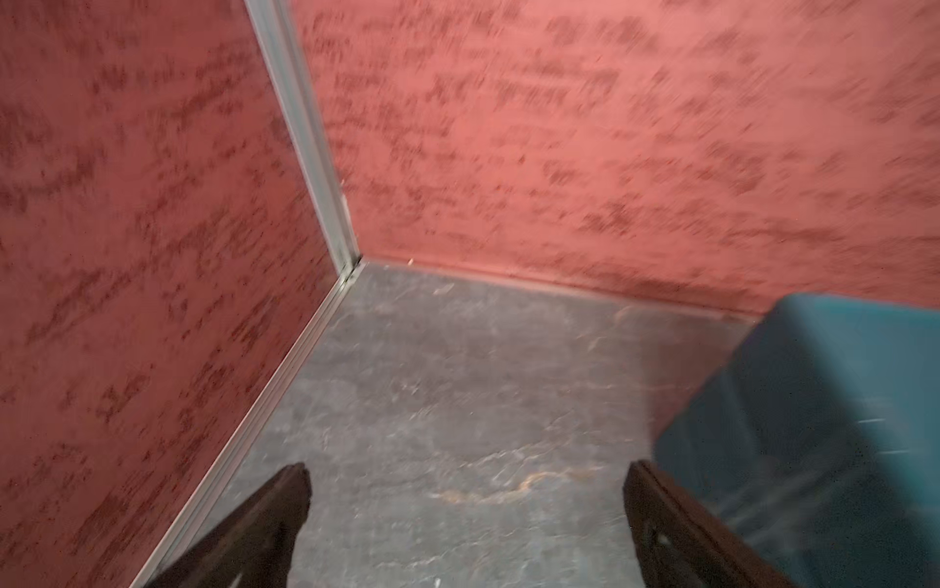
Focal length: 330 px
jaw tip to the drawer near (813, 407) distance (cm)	21.6
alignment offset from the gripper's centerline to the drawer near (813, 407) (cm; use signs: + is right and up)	19.7, -5.1
